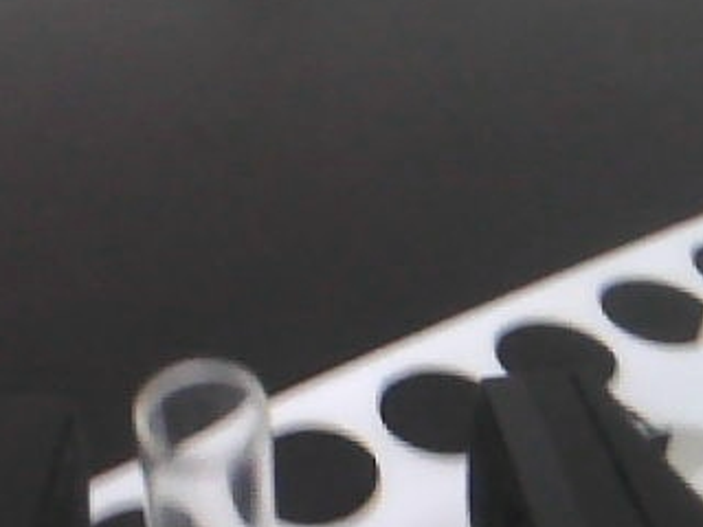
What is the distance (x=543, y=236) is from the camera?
0.423 meters

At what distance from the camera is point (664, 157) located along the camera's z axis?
1.549ft

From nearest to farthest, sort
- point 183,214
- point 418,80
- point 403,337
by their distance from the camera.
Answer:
1. point 403,337
2. point 183,214
3. point 418,80

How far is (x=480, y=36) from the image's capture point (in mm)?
566

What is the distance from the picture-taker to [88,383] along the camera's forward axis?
1.135 feet

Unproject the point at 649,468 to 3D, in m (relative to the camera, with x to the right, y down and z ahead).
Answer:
(0.027, 0.018, 0.102)

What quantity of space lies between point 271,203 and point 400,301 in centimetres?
7.7

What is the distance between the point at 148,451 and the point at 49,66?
43.3 cm

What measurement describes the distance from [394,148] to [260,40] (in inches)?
4.89

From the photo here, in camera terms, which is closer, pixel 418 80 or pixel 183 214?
pixel 183 214

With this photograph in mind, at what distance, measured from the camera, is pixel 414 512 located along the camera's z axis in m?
0.188

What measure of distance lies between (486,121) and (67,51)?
21.3 centimetres

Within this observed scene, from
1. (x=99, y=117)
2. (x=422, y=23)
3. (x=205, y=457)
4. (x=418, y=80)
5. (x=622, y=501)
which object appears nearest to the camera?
(x=622, y=501)

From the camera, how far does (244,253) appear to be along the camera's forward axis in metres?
0.407

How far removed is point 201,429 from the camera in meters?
0.132

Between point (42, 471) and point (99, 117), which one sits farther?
point (99, 117)

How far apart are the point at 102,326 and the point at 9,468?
27.5 cm

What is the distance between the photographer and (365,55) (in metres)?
0.545

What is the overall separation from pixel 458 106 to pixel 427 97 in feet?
0.051

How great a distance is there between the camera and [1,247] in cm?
40.1

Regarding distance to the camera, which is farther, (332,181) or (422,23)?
(422,23)

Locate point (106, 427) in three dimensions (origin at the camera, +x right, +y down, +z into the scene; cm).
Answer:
(-7.5, 5.0, 33.1)

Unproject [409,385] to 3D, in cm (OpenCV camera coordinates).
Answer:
(1.1, 2.3, 21.2)
